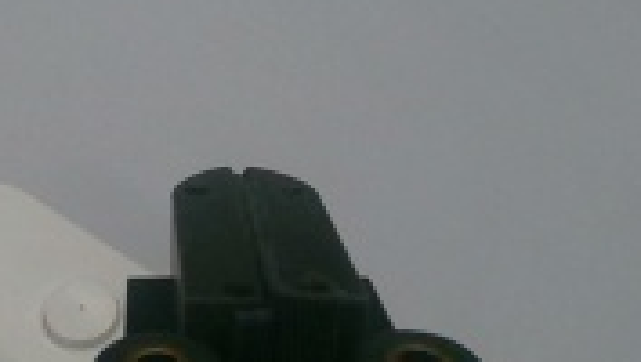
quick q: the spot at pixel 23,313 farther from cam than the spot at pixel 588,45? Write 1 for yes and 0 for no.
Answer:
0
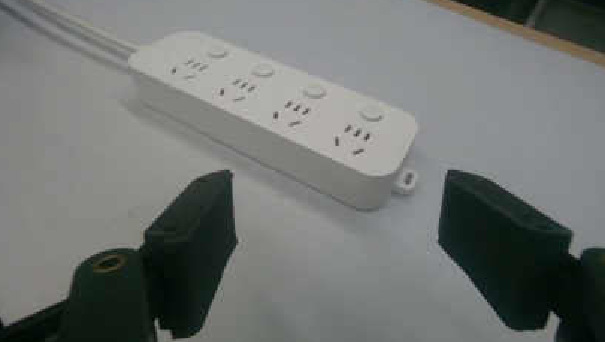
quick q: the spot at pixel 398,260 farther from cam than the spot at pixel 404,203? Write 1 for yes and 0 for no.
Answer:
0
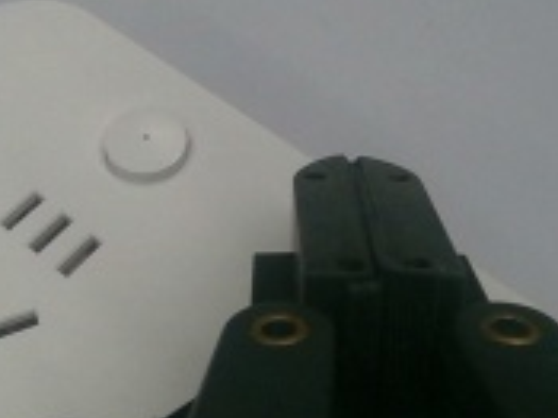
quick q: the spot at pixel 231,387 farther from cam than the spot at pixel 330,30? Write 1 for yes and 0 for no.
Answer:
0
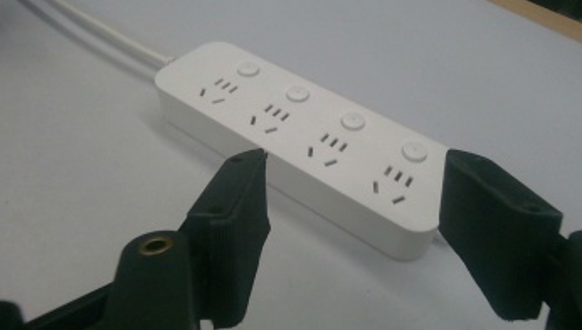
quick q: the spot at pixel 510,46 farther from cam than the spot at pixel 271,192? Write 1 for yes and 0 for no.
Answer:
1
